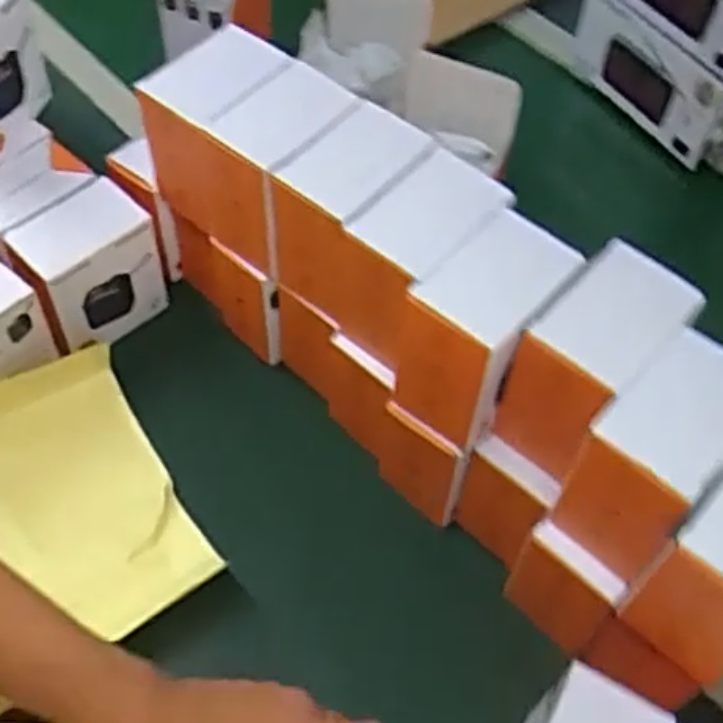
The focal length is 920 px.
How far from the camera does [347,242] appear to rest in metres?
0.569

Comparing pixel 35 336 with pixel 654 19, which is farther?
pixel 654 19

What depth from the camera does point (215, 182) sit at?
0.633m

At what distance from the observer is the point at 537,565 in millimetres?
651

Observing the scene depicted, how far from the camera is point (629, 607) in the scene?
0.535 meters

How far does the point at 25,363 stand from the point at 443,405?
338 millimetres

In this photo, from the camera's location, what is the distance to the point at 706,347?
52.5cm

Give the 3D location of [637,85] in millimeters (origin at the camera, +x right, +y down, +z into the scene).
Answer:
(275, -275, 917)

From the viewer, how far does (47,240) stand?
0.696 m

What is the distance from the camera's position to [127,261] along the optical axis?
736 mm

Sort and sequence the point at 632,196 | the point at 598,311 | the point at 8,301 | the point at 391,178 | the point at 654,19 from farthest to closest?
the point at 632,196 > the point at 654,19 > the point at 8,301 > the point at 391,178 > the point at 598,311

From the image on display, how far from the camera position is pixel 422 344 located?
0.572 m

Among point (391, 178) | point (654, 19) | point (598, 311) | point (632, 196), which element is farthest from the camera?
point (632, 196)

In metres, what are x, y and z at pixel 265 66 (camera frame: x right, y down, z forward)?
(-0.070, -0.215, 0.662)

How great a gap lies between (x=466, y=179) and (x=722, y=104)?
15.71 inches

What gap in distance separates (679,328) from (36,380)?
1.551 ft

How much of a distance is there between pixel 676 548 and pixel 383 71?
534mm

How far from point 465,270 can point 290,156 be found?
0.149m

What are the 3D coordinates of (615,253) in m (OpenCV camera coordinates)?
(0.153, -0.065, 0.558)

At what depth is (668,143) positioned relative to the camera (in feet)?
3.051

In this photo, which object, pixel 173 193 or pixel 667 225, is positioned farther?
pixel 667 225

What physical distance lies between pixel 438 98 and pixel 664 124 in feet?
0.876

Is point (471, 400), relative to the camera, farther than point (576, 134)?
No
